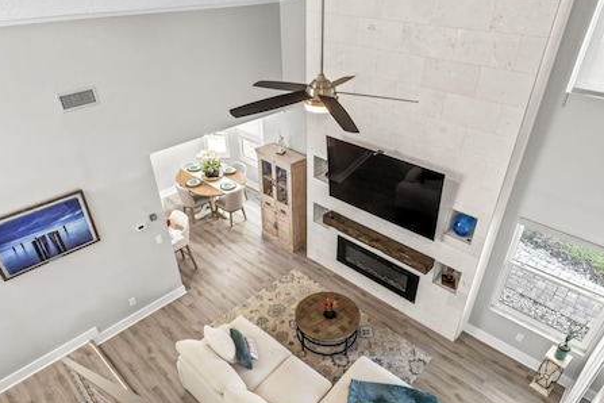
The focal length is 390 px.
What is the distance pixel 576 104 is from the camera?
348cm

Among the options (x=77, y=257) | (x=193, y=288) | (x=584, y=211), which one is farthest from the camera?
(x=193, y=288)

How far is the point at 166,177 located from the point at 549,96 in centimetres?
772

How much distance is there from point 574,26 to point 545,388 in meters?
3.88

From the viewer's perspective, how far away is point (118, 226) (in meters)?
4.84

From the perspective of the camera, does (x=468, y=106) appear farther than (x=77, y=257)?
No

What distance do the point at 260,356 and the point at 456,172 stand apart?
9.97ft

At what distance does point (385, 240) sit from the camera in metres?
5.35

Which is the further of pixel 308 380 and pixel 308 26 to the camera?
pixel 308 26

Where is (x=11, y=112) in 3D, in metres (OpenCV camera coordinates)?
(-2.67, -0.80, 3.71)

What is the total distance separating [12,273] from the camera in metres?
4.11

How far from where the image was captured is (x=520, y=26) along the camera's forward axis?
11.0 feet

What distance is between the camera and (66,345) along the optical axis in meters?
4.84

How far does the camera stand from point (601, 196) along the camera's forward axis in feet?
11.6

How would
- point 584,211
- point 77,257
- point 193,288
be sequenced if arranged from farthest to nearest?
point 193,288 > point 77,257 > point 584,211

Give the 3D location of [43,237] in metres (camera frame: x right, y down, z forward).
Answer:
(-2.77, 0.40, 4.22)

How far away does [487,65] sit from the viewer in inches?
143

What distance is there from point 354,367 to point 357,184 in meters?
2.31

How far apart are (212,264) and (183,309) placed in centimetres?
111

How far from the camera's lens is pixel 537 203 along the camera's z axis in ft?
13.1

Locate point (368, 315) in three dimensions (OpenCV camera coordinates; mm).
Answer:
(978, 1682, 5513)

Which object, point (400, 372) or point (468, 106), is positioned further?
point (400, 372)

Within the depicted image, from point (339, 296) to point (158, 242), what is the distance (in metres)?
2.60
